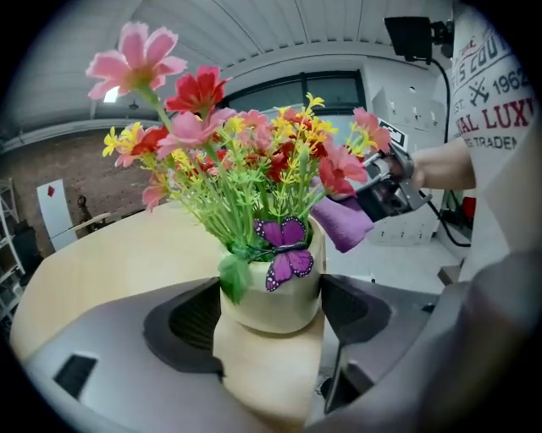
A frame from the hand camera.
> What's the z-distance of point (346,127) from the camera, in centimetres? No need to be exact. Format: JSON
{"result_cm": 171}
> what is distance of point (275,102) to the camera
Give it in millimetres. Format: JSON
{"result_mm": 1958}
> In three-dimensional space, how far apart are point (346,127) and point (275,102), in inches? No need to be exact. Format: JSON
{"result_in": 54}
